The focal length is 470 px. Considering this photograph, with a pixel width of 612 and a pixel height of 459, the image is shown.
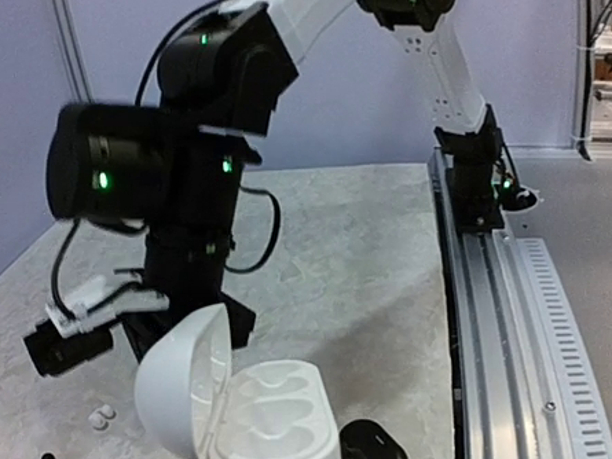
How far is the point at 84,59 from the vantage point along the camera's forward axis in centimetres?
90.9

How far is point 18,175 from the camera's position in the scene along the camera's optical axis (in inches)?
29.87

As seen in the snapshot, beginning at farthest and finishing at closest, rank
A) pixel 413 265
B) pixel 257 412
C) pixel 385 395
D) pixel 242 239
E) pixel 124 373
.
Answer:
pixel 242 239 > pixel 413 265 > pixel 124 373 > pixel 385 395 > pixel 257 412

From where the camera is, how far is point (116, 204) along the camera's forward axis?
9.17 inches

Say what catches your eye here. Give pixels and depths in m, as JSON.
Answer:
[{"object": "black case", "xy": [378, 445], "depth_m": 0.334}, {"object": "rail", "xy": [502, 360], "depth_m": 0.413}, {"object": "white charging case", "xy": [261, 436], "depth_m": 0.076}]

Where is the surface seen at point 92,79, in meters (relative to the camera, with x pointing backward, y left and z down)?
(-0.931, 0.471, -0.337)

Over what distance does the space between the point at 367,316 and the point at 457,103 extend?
27.2 centimetres

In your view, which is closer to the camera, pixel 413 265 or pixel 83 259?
pixel 413 265

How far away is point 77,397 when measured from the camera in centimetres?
43.4

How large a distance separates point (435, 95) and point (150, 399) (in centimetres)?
52.9

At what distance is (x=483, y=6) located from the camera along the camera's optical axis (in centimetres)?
72.5

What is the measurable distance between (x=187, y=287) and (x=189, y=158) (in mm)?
84

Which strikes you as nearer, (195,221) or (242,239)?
(195,221)

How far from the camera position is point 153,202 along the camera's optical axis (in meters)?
0.250

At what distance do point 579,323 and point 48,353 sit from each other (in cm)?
48.4

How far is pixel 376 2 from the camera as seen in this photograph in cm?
42.2

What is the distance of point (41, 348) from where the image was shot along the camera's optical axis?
0.241 meters

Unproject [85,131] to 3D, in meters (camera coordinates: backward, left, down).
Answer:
(-0.220, 0.113, -0.051)
